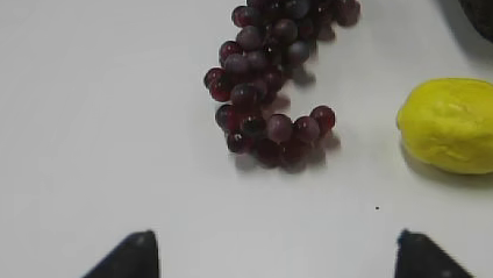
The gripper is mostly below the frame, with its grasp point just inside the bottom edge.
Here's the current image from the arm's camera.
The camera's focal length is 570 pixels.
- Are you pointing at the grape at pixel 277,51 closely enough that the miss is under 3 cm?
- no
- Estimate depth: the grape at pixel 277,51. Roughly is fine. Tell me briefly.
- I'd say 50 cm.
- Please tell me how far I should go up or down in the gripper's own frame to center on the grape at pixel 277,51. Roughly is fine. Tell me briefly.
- Go 4 cm down.
